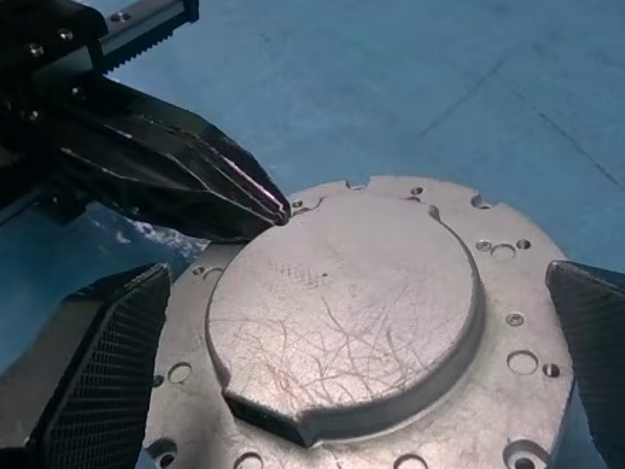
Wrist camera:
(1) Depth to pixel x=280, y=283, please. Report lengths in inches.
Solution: 4.5 inches
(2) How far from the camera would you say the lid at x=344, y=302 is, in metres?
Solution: 0.106 metres
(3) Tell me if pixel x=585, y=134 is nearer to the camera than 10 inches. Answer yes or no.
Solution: Yes
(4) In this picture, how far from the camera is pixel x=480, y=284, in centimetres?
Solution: 10.6 centimetres
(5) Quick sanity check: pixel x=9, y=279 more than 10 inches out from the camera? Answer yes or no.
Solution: No
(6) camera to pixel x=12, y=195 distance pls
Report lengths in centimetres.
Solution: 15.7 centimetres
